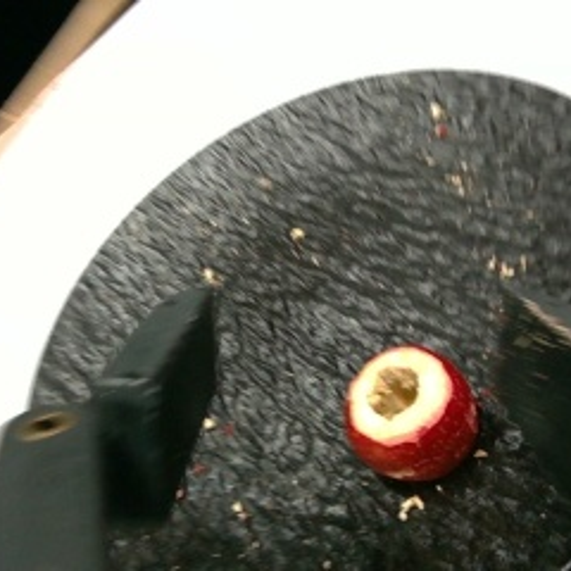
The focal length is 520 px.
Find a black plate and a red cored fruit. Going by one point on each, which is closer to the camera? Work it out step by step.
Black plate: pixel (358, 215), depth ~ 18.7 cm
Red cored fruit: pixel (412, 405), depth ~ 11.4 cm
Compare the depths: 11.4 < 18.7
Closer: red cored fruit
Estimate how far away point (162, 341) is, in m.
0.077
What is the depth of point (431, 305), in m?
0.153
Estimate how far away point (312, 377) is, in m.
0.156
